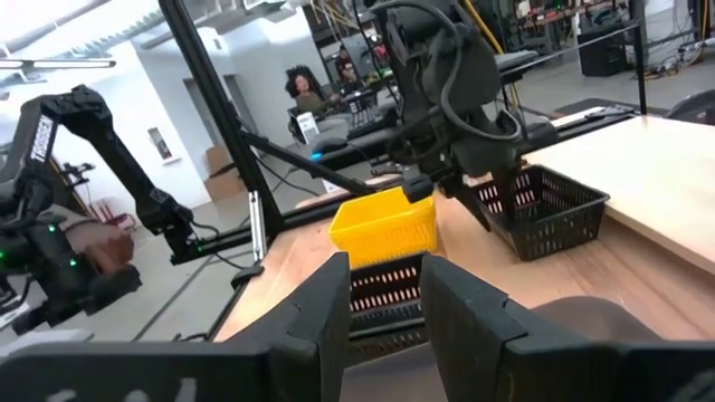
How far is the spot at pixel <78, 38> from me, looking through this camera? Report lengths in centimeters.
418.4 cm
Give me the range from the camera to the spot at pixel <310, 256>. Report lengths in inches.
25.1 in
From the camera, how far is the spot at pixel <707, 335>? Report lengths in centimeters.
26.1 cm
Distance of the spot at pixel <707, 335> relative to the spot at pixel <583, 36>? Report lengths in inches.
173.1 in
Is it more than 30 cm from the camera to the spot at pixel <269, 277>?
yes
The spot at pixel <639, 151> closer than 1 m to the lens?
yes
